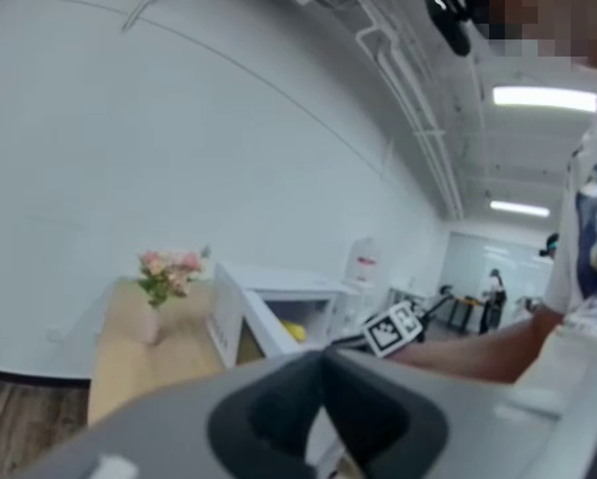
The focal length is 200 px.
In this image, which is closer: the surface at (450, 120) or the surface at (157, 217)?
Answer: the surface at (157, 217)
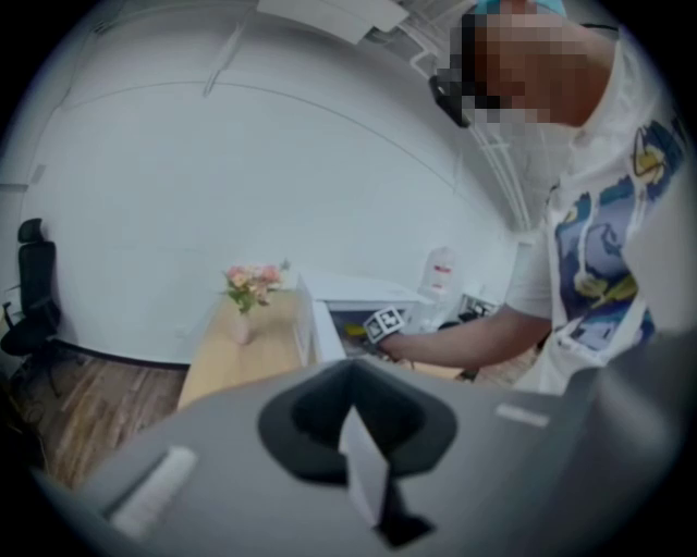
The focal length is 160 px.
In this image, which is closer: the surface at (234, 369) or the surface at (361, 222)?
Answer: the surface at (234, 369)
